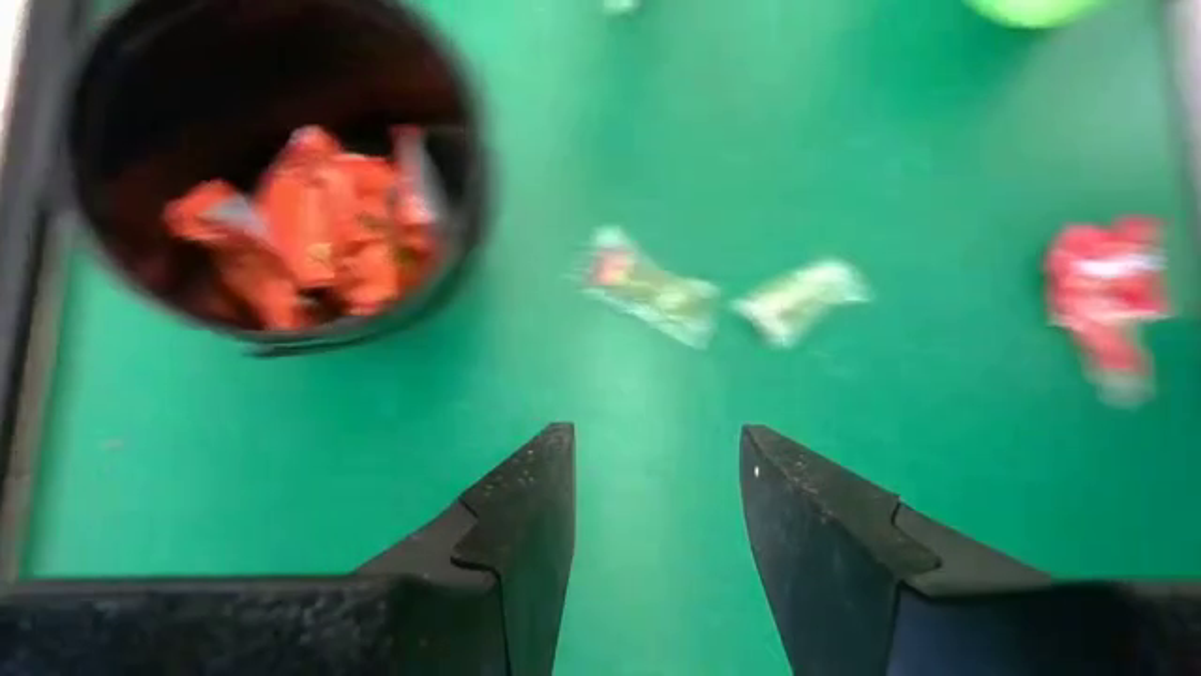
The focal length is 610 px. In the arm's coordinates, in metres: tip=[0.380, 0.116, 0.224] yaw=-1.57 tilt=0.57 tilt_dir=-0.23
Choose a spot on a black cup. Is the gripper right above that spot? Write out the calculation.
Black cup: at (211, 74)
Where the gripper would land: (565, 463)
Offset right in the picture ~ -0.160 m
Offset up in the picture ~ 0.159 m
Picture right, in the arm's axes = (cos(yaw), sin(yaw)) = (cos(-1.57), sin(-1.57)) = (0.001, -1.000)
Picture up, in the arm's axes = (-sin(yaw), cos(yaw)) = (1.000, 0.001)
Move = offset right * picture right + offset up * picture up = -0.160 * (0.001, -1.000) + 0.159 * (1.000, 0.001) = (0.159, 0.160) m
New position = tip + move = (0.380, 0.116) + (0.159, 0.160) = (0.539, 0.276) m
Length of the move = sqrt(0.159**2 + 0.160**2) = 0.226 m
Lined up (within 0.02 m)? 0.226 >= 0.02, so no
